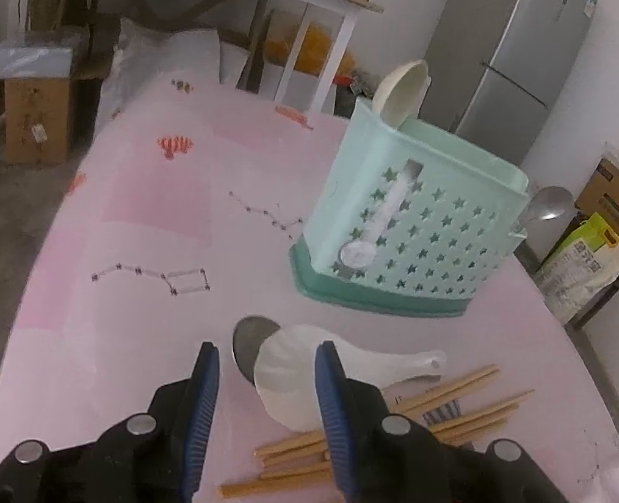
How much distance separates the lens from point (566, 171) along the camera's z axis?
168.0cm

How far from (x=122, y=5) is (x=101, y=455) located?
6.384 ft

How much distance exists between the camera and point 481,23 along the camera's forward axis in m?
1.49

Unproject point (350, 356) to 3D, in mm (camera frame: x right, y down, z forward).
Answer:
(29, 71, 247)

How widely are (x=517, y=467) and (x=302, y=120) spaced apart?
23.27 inches

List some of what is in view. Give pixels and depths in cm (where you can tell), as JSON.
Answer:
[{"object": "cream paddle", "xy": [403, 93], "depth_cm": 20.7}, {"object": "mint caddy", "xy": [409, 233], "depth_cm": 24.8}, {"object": "pink tabletop", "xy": [116, 245], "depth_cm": 23.6}, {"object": "white rice paddle", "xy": [290, 373], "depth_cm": 21.7}, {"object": "metal spoon", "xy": [253, 343]}]

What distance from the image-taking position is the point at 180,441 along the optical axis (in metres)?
0.07

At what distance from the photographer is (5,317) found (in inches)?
22.11

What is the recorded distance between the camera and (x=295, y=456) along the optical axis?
0.18m

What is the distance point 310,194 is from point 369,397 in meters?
0.33

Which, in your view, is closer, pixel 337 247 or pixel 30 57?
pixel 337 247

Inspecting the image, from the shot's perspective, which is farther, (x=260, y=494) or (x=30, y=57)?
(x=30, y=57)

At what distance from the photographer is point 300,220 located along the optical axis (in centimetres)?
35.5

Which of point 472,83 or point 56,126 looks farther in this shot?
point 472,83

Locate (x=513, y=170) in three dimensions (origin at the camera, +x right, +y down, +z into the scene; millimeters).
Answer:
(185, -73, 296)

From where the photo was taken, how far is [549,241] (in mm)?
1782

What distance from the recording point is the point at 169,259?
0.810 feet

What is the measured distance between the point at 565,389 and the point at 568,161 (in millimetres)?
1899
